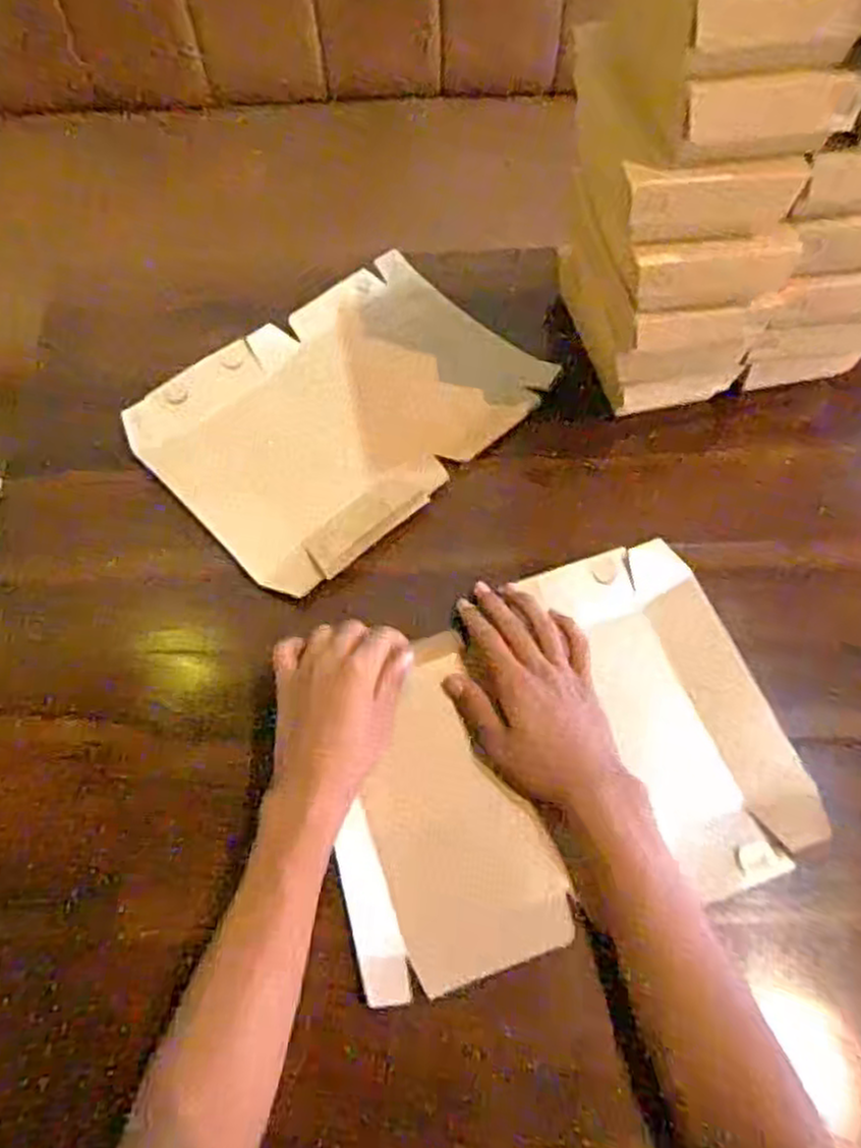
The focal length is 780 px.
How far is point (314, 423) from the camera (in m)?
0.678
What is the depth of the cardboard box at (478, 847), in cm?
55.8
